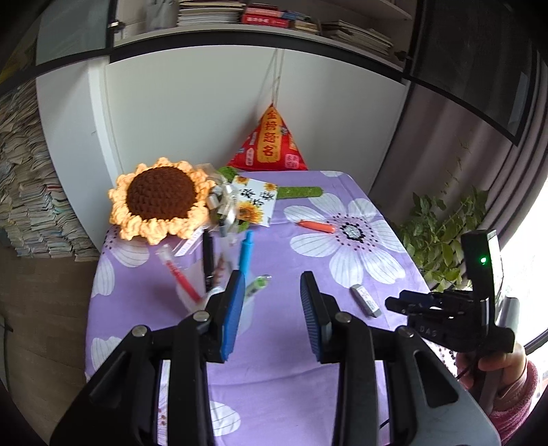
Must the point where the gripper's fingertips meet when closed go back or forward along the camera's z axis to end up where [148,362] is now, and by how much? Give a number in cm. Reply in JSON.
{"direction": "back", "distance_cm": 7.8}

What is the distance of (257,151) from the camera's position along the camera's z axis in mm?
536

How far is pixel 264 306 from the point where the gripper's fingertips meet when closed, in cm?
16.2

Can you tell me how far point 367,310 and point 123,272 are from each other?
0.385 metres

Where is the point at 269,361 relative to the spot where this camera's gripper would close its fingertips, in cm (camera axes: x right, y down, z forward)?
(-0.7, 13.2, 8.7)

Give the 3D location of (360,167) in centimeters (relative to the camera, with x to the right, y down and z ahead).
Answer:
(37.3, -24.9, 84.6)

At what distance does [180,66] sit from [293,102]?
0.358 m

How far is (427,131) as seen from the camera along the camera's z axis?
62.5 centimetres

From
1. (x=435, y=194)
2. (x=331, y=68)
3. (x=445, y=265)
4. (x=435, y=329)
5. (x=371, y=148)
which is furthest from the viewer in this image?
(x=371, y=148)

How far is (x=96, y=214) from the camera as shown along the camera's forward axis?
562mm

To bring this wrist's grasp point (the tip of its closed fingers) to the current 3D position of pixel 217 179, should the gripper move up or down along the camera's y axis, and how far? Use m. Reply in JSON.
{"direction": "up", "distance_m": 0.113}

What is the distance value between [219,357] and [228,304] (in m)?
0.027

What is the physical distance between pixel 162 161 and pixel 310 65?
498 mm

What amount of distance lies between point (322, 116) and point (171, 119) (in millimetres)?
486

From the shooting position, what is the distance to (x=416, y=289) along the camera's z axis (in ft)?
1.024

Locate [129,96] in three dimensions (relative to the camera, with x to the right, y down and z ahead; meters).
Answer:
(-0.414, -0.362, 0.407)

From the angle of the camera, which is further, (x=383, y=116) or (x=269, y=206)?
(x=383, y=116)

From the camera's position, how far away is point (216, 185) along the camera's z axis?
0.352 meters

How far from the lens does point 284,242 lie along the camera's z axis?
35.7 cm

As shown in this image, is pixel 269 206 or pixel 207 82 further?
pixel 207 82

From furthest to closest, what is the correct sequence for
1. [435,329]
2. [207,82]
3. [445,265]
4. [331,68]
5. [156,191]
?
[445,265] → [331,68] → [207,82] → [156,191] → [435,329]

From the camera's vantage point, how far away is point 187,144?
584 millimetres

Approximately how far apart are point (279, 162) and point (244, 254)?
39.9 centimetres

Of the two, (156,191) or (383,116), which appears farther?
(383,116)

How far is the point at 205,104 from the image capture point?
0.512 m

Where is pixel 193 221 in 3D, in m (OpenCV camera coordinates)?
(-0.133, -0.004, 0.325)

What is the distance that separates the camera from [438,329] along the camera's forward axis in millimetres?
127
